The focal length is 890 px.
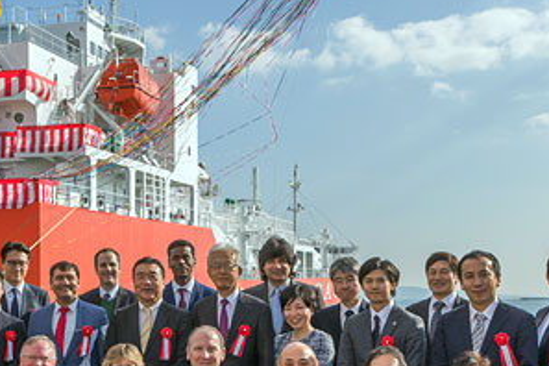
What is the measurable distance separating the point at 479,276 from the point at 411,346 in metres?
0.56

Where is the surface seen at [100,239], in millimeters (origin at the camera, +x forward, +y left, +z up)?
(16749, 3327, -1072)

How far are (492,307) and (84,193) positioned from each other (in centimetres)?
1379

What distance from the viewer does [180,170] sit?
22.2 metres

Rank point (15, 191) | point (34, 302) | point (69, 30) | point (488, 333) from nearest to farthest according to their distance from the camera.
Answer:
point (488, 333)
point (34, 302)
point (15, 191)
point (69, 30)

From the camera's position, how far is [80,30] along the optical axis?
21.6 meters

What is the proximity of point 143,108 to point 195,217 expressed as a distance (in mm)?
3901

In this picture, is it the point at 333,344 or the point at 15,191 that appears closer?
the point at 333,344

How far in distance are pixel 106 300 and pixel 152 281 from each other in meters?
0.90

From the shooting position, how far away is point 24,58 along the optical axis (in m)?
18.7

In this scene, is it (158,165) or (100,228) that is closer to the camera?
(100,228)

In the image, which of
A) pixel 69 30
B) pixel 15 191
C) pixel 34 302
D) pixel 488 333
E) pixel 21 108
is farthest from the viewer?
pixel 69 30

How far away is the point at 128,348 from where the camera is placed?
178 inches

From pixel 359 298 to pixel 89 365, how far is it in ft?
5.66

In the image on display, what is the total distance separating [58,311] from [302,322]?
60.5 inches

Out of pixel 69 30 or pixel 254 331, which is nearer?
pixel 254 331

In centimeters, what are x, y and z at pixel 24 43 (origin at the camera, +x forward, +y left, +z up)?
(1870, 532, 299)

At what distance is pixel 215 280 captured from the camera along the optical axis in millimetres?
5331

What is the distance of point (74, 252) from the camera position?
1601cm

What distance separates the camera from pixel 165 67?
23292 mm

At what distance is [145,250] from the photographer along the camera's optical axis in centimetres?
1848

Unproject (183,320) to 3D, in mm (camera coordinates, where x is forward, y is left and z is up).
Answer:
(5197, 535, -814)

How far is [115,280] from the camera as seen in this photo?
593cm
